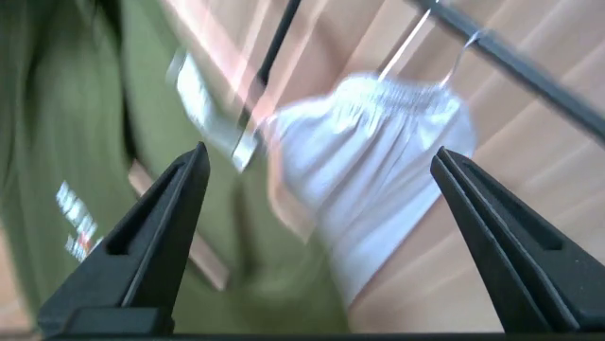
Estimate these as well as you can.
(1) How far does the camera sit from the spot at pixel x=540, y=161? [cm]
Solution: Approximately 54.8 cm.
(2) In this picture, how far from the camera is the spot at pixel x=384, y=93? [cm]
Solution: Approximately 41.7 cm.
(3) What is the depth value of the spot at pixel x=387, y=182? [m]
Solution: Approximately 0.543 m.
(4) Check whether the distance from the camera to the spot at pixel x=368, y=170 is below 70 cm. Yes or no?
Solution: Yes.
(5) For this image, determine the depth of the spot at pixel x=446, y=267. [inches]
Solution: Approximately 30.3 in.
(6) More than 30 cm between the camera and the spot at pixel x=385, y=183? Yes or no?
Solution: Yes.
